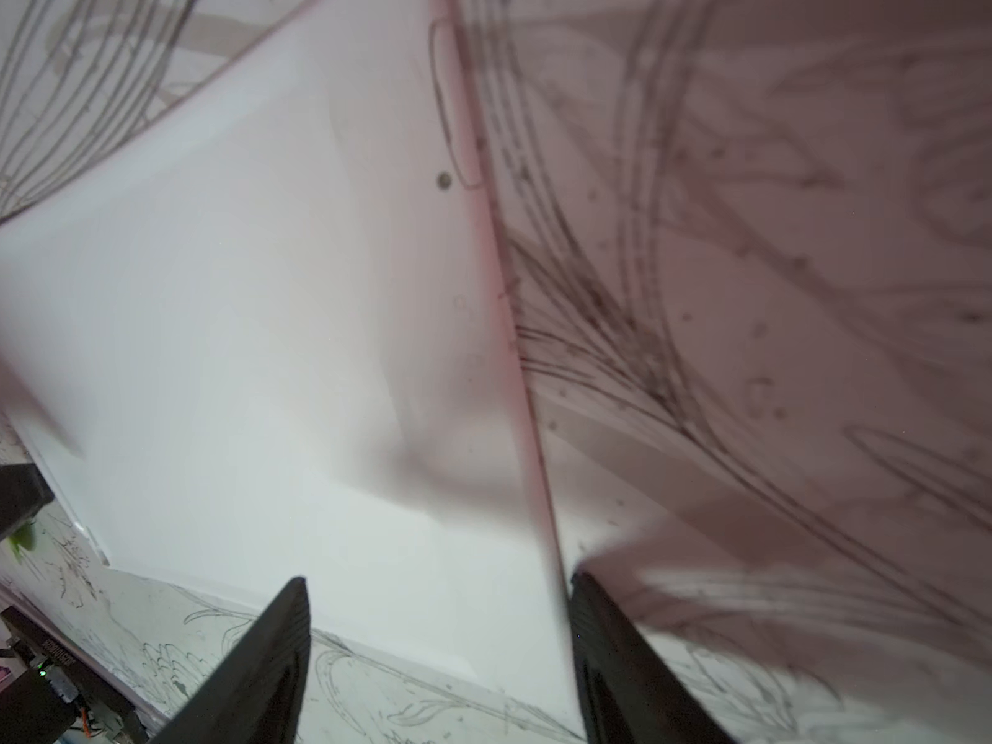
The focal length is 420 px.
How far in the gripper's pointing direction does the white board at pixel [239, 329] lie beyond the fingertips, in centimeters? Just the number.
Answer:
3.7
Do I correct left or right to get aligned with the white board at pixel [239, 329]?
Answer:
left
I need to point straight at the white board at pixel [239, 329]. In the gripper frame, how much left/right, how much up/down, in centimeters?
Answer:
left 5.2 / up 4.8
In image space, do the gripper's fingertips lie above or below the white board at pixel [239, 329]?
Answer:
below
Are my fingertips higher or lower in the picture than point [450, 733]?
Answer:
higher
